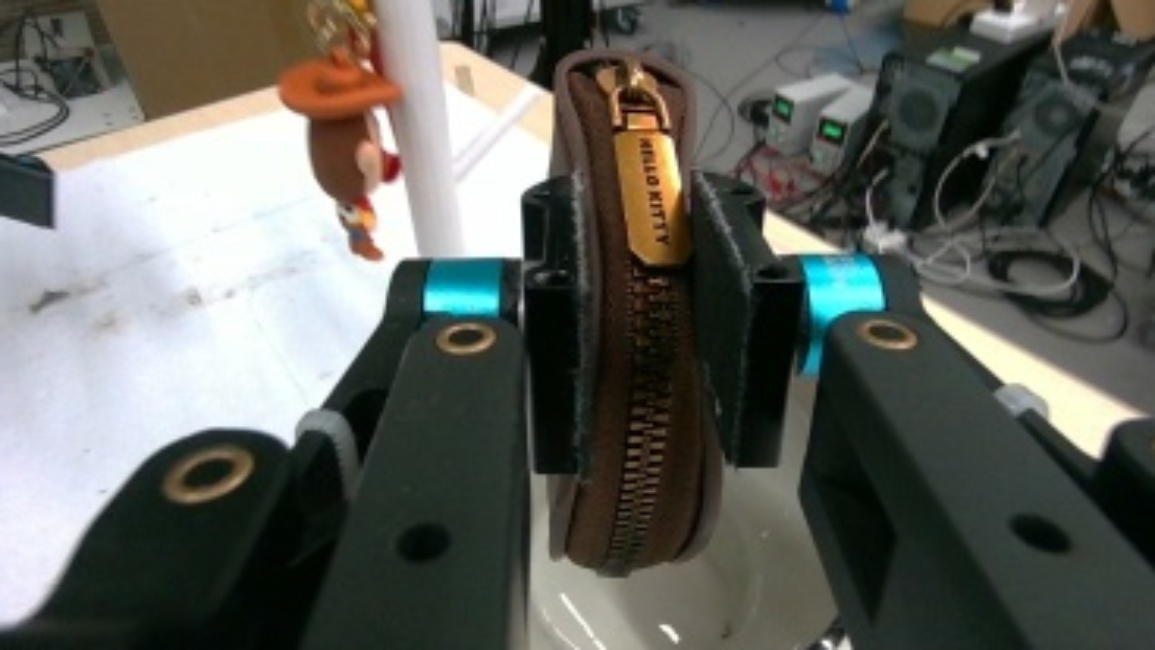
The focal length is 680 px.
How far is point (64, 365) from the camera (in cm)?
30.3
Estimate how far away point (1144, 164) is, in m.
1.54
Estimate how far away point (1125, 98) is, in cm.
132.7
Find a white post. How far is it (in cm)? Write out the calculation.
Location: (425, 114)
Opposite edges: (392, 78), (442, 71)
Apparent span = sqrt((442 - 392)**2 + (78 - 71)**2) = 50 px
Physical span ~ 1.7 cm
Distance from the camera = focal length * physical span / apparent span = 680 * 1.7 / 50 = 23.1 cm
